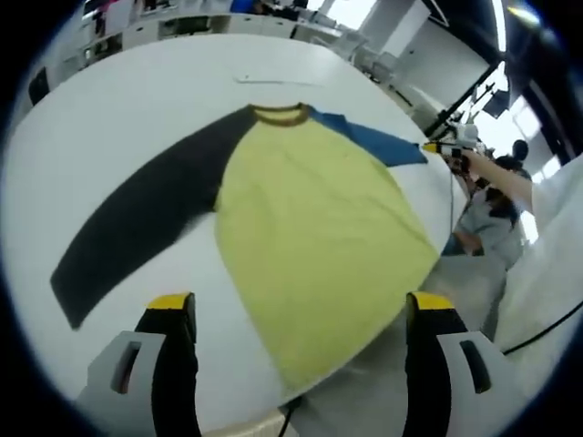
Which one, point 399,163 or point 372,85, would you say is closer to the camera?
point 399,163

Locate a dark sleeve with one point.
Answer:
(146,218)

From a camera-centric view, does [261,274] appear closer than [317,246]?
Yes

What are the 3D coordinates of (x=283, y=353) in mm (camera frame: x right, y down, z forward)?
(-18, 156, 172)

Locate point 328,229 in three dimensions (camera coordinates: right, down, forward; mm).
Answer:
(40, 23, 267)

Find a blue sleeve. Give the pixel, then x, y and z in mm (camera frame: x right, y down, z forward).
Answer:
(379, 140), at (208, -189, 449)

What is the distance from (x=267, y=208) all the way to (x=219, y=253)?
0.09 metres

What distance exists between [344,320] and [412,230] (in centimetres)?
23.0

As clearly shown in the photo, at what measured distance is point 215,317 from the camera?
169 mm

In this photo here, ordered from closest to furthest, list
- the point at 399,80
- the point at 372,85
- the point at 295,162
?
the point at 295,162, the point at 372,85, the point at 399,80

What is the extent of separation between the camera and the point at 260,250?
219 millimetres

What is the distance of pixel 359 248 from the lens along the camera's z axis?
27.2 centimetres

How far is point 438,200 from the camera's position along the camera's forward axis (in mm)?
448

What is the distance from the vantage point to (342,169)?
0.34m

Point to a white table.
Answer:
(109, 119)

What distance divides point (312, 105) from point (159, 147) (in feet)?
1.15

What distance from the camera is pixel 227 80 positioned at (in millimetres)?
362

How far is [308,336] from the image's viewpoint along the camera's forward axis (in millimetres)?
191

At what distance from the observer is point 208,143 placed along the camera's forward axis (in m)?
0.26

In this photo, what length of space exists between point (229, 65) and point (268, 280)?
0.56 metres
